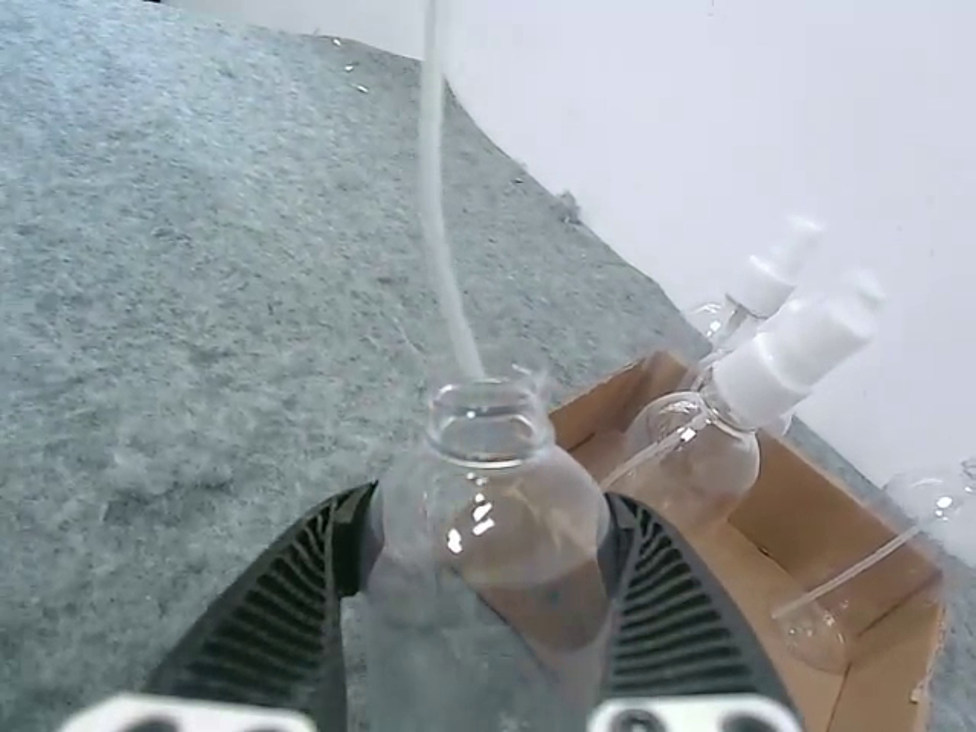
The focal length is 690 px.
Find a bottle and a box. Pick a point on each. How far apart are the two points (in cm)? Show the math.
Bottle: at (490, 525), depth ≈ 11.6 cm
Box: at (773, 532), depth ≈ 29.8 cm
Offset in the image plane ≈ 12.8 cm
Depth offset = 29.8 - 11.6 = 18.2 cm
Distance = √(offset in the image plane² + depth offset²) = √(12.8² + 18.2²) = 22.3 cm
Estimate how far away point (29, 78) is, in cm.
34.7
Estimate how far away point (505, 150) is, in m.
0.56
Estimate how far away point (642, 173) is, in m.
0.48
